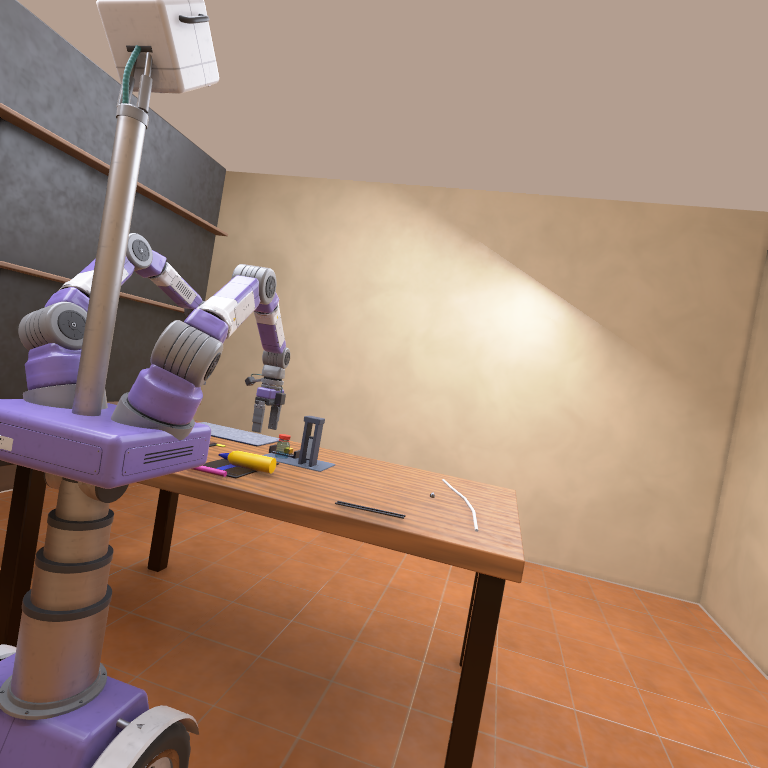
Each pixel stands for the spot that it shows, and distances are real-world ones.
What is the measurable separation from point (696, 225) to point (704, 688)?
2.747 m

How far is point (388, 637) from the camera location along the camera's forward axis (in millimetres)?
2153

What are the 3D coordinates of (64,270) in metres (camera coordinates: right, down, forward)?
(-1.311, -0.466, 1.979)

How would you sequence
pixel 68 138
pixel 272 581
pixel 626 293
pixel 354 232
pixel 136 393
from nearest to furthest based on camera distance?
pixel 136 393, pixel 68 138, pixel 272 581, pixel 626 293, pixel 354 232

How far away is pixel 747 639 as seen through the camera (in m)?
2.610

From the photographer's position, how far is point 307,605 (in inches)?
90.97

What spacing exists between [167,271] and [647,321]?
121.91 inches

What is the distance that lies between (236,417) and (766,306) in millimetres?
3859

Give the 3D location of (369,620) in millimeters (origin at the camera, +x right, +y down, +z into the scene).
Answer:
(-68, 1113, 2271)

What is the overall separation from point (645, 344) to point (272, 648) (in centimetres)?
295.1

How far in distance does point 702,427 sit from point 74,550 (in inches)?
139.87

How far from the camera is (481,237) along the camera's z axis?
3589 millimetres

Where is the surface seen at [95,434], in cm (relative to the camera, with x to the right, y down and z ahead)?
(-51.5, 9.0, 86.2)

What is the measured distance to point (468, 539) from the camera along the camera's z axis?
1.297 meters

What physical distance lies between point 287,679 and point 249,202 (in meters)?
3.553

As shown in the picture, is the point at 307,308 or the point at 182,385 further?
the point at 307,308

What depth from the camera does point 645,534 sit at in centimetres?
329.5

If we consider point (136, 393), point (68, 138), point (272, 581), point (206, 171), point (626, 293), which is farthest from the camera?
point (626, 293)

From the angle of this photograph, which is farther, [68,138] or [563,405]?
[563,405]

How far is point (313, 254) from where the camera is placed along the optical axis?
12.815ft

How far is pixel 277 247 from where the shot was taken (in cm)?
398.3

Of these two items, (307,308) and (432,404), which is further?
(307,308)

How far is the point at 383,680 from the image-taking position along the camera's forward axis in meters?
1.848
